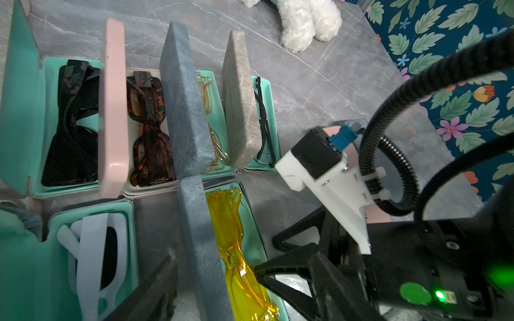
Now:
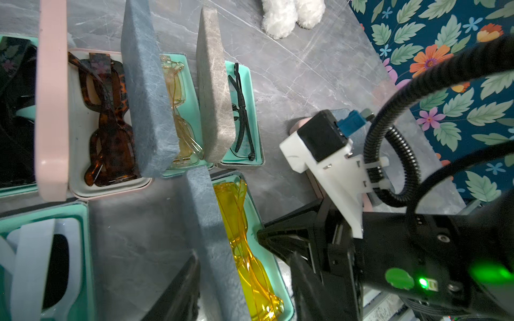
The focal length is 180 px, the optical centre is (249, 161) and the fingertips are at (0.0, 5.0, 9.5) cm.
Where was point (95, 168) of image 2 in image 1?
[139, 171]
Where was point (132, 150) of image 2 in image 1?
[167, 155]
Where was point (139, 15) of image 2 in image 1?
[180, 41]
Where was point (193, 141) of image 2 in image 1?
[220, 149]
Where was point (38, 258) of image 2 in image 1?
[95, 246]
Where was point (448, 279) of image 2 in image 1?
[465, 289]
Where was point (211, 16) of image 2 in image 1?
[240, 38]
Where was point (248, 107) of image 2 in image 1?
[269, 117]
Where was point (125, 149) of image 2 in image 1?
[163, 155]
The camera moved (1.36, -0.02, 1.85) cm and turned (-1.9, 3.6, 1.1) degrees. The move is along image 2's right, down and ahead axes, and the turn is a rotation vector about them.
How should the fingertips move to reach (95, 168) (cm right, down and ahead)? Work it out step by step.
Match in image 1: (139, 171)
Lens distortion: small
Without the rotation = (139, 171) rotated by (1.9, -3.6, -1.1) degrees = (123, 168)
Shift in x = 123 - 95 = 28 px
Pixels from centre = 123 - 249 = -126 px
Depth = (focal length × move right - pixels from centre × move ahead) / shift = (180 × 1.36 - (-126) × 1.85) / 28 = (244.8 - (-233.1)) / 28 = 477.9 / 28 = 17.1 cm
Right of the camera = (x - centre x) × depth / focal length = (95 - 249) × 17.1 / 180 = -14.6 cm
Down from the camera = (y - centre y) × depth / focal length = (168 - 161) × 17.1 / 180 = 0.7 cm
From the fingertips = (right, down, depth) - fingertips = (-14.6, 0.7, 17.1) - (0.0, 5.0, 9.5) = (-14.6, -4.3, 7.6) cm
Between the fingers? no
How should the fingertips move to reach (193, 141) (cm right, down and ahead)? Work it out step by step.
Match in image 1: (220, 149)
Lens distortion: small
Without the rotation = (220, 149) rotated by (1.9, -3.6, -1.1) degrees = (208, 143)
Shift in x = 208 - 193 = 15 px
Pixels from centre = 208 - 249 = -41 px
Depth = (focal length × move right - pixels from centre × move ahead) / shift = (180 × 1.36 - (-41) × 1.85) / 15 = (244.8 - (-75.85)) / 15 = 320.65 / 15 = 21.4 cm
Right of the camera ≈ -6.6 cm
Down from the camera ≈ -2.1 cm
From the fingertips = (right, down, depth) - fingertips = (-6.6, -2.1, 21.4) - (0.0, 5.0, 9.5) = (-6.6, -7.1, 11.9) cm
Between the fingers? no
